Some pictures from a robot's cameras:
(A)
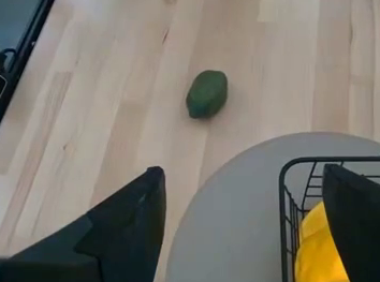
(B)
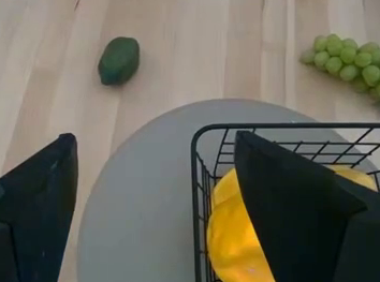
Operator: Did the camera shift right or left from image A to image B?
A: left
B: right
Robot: B
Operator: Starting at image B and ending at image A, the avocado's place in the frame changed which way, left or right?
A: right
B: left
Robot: A
